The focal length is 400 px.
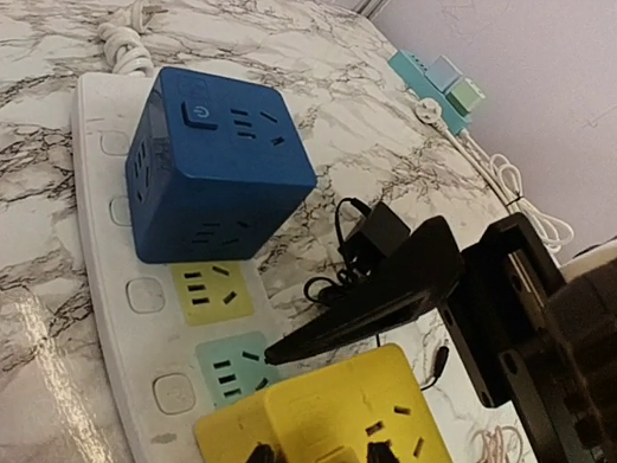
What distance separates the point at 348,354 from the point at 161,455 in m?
0.126

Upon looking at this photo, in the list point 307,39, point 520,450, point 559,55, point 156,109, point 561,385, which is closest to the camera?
point 561,385

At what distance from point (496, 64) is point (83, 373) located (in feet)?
2.363

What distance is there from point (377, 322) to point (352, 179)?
0.700 feet

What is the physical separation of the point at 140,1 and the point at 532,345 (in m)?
0.356

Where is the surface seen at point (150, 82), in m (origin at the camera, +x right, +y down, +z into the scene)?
(-0.097, -0.093, 0.224)

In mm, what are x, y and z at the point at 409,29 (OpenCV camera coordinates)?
(192, -396, 697)

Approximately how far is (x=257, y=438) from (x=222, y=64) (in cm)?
32.0

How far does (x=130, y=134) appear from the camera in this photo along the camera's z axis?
0.194 m

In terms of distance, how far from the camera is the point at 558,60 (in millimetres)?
534

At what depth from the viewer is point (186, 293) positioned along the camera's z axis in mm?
164

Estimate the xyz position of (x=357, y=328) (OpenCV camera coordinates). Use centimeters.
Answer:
(1.6, 3.2, 13.0)

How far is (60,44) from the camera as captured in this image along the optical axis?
0.240 metres

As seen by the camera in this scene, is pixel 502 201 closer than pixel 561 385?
No

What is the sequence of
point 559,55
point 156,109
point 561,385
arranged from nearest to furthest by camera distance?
point 561,385, point 156,109, point 559,55

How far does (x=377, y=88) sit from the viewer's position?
499 mm

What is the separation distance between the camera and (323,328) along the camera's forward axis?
0.430 feet

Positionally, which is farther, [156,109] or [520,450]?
[520,450]

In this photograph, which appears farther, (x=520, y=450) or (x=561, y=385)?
(x=520, y=450)

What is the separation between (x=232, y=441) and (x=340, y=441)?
34 mm

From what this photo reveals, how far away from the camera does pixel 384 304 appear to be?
0.126 metres

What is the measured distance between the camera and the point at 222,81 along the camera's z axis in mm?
159

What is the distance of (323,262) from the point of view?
0.264m
